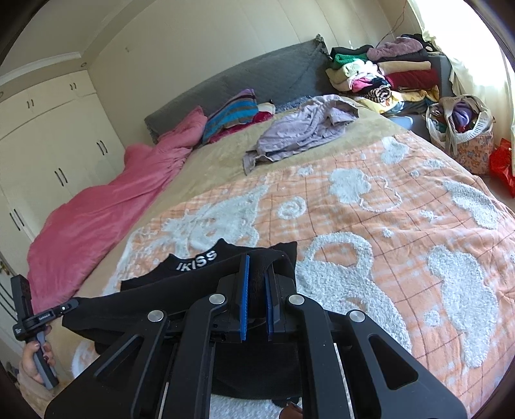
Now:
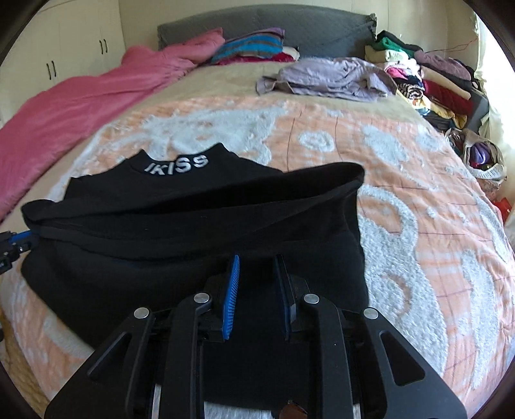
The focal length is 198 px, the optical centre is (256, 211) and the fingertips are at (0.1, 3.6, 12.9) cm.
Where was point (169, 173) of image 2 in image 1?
[193, 268]
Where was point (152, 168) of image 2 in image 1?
[181, 266]
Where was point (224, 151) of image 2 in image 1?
[225, 244]
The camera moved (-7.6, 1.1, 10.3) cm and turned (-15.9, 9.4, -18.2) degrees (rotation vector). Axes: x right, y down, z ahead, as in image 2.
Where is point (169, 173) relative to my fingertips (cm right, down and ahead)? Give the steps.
Same point in image 1: (193, 268)
Lens distortion: too large to triangulate
Estimated depth: about 23.4 cm
Right of the camera: about -11.1 cm
Down from the camera: about -4.9 cm
From the fingertips = (right, down, depth) - fingertips = (-11.1, -4.9, 23.4) - (0.1, 3.6, 12.9) = (-11.2, -8.5, 10.5) cm
Would the fingertips close on that exact spot? no
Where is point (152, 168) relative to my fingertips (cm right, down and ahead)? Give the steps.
Same point in image 1: (181, 266)
Lens distortion: too large to triangulate
Estimated depth: about 24.3 cm
Right of the camera: about -14.4 cm
Down from the camera: about -5.9 cm
From the fingertips = (right, down, depth) - fingertips = (-14.4, -5.9, 24.3) - (0.1, 3.6, 12.9) = (-14.5, -9.5, 11.4) cm
Would the fingertips close on that exact spot? no
